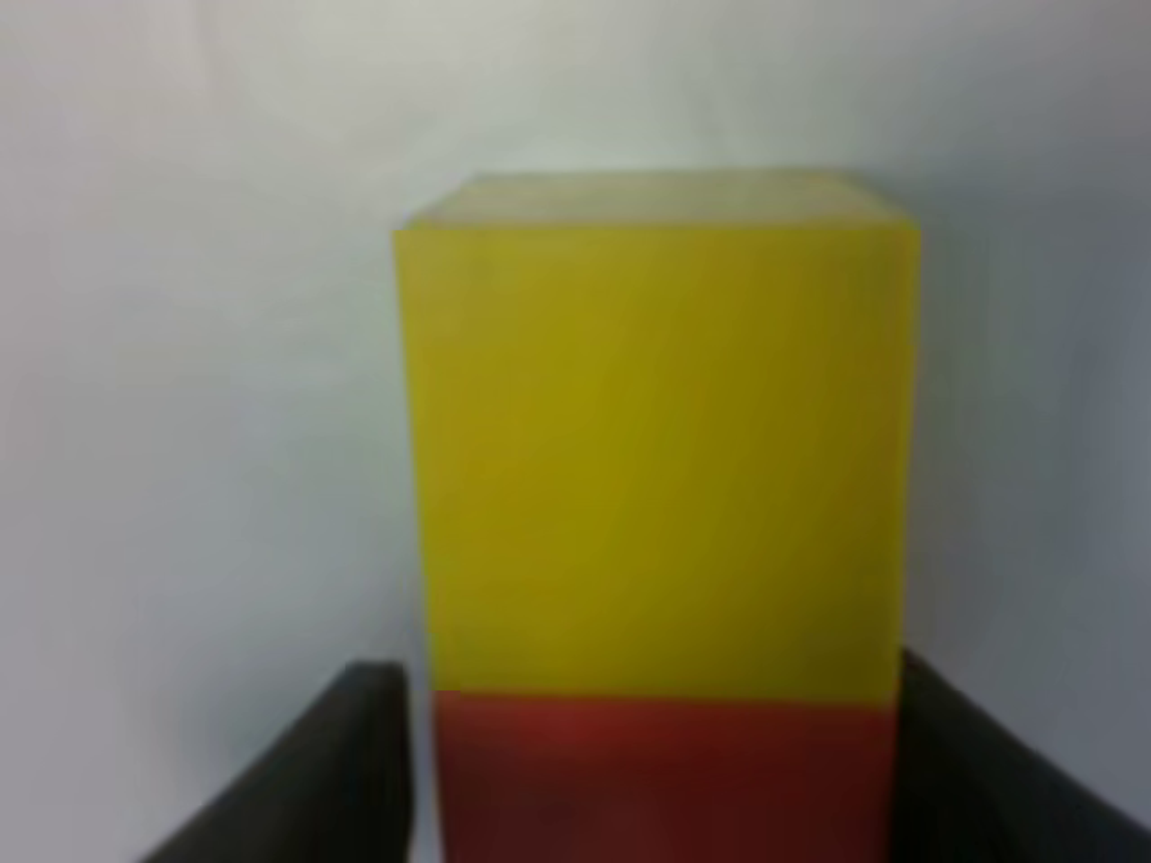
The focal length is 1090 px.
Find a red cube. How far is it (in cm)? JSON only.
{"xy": [657, 779], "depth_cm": 10.3}
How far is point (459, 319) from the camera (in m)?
0.090
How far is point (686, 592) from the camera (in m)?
0.096
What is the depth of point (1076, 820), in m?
0.093
